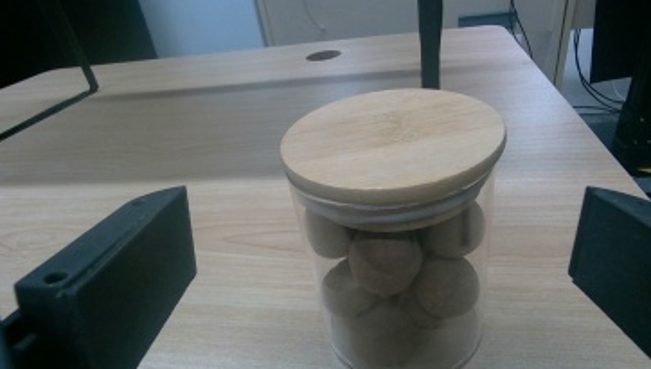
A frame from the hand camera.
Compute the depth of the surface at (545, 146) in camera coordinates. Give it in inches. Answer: 9.7 inches.
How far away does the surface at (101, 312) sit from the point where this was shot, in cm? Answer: 6.4 centimeters.
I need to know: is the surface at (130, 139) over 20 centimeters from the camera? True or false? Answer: True.
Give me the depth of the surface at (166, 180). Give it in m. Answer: 0.279 meters.
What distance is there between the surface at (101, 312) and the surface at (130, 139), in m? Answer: 0.335 meters.
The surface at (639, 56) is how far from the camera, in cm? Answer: 117.3 centimeters.
